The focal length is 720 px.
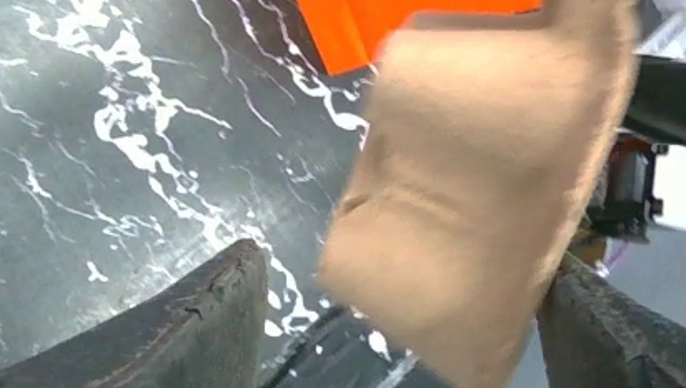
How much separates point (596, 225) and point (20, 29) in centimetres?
44.8

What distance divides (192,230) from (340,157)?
0.426 feet

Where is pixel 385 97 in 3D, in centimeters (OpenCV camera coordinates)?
(0.9, -1.9, 14.3)

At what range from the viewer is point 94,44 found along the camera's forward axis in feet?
1.607

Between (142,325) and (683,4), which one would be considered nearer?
(142,325)

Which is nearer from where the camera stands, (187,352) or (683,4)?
(187,352)

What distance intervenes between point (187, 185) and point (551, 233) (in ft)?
1.381

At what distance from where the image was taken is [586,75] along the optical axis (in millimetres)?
122

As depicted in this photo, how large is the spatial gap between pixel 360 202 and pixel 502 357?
0.135 feet

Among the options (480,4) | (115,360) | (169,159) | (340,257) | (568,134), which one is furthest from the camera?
(169,159)

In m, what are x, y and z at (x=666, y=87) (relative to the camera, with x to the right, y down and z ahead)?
(0.065, -0.021, 0.139)

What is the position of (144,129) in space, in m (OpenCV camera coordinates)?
(-0.134, -0.045, 0.505)

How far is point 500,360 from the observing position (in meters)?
0.131

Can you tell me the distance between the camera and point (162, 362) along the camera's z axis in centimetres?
8.8

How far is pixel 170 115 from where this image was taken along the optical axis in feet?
1.684

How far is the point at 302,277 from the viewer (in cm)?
56.0

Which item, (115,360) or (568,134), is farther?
(568,134)

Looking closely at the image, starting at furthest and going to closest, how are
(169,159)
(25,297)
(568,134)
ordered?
(169,159) > (25,297) > (568,134)

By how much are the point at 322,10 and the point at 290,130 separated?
0.307 ft

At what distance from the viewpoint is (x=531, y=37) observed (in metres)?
0.131

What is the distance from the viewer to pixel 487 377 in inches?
5.21

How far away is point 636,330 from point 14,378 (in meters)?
0.074

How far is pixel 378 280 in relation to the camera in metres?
0.142
